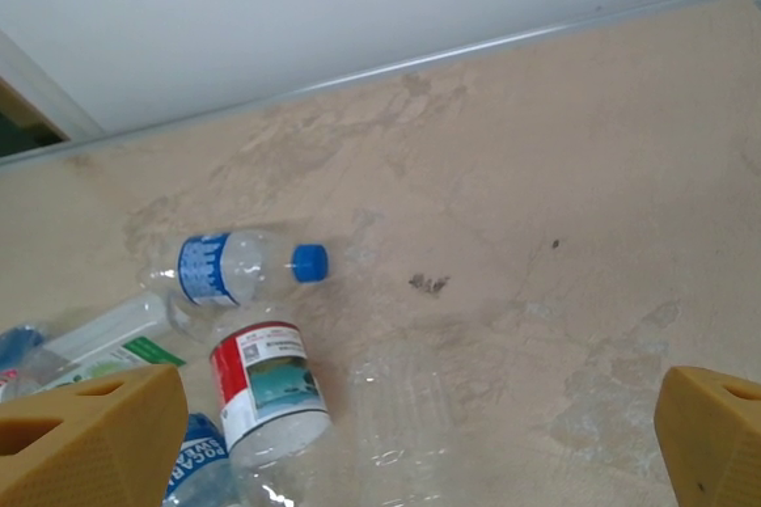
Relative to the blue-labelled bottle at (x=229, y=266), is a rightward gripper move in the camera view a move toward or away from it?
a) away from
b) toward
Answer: a
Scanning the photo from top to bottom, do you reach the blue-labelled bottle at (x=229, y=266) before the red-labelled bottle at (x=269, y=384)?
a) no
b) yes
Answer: b
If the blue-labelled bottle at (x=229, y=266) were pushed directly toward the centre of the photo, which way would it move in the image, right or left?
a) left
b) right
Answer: b
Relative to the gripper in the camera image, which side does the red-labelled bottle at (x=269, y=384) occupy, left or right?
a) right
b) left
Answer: b
